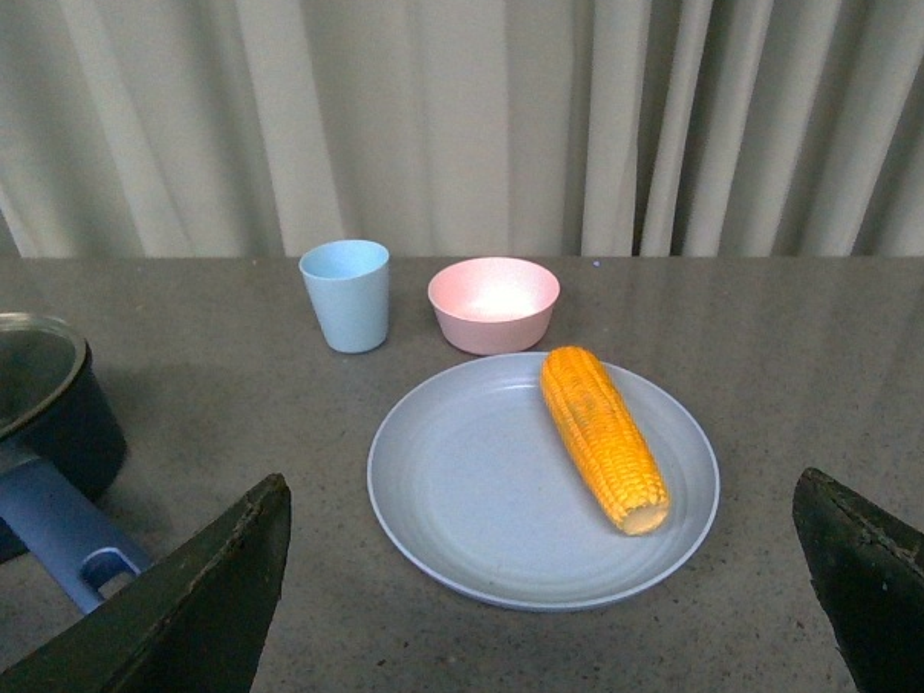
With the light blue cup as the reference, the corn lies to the right in the picture.
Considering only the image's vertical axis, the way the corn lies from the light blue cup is down.
